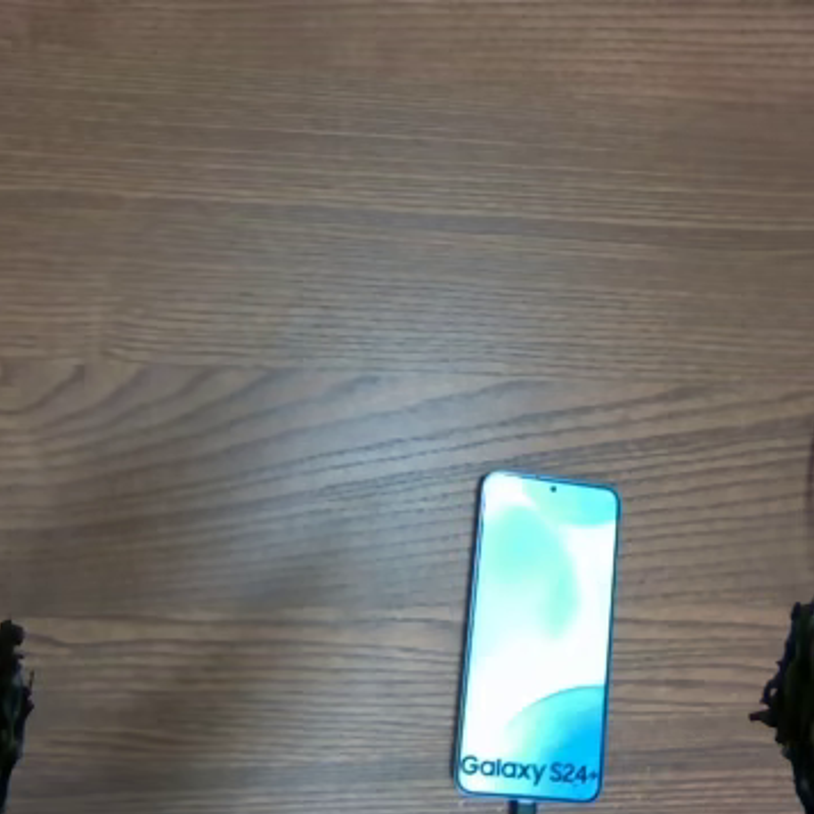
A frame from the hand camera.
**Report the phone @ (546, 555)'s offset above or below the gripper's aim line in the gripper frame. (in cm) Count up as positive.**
-16.1

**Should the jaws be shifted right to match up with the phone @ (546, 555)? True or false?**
True

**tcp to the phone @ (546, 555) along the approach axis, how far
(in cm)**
23.9

